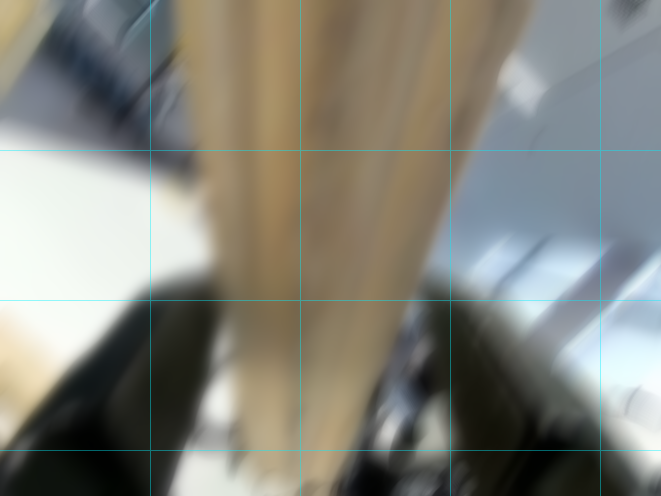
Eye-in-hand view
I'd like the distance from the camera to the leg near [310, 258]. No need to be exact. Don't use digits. seven centimetres
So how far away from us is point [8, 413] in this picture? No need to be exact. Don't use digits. twenty-two centimetres
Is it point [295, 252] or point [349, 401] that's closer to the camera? point [295, 252]
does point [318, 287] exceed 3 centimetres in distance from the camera yep
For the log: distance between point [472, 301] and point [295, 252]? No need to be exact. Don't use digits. four centimetres
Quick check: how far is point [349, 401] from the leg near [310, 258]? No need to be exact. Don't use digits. six centimetres
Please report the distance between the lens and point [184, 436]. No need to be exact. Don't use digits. seven centimetres
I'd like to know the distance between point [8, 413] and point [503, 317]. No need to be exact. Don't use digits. thirty-three centimetres
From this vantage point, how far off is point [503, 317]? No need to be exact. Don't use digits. seven centimetres
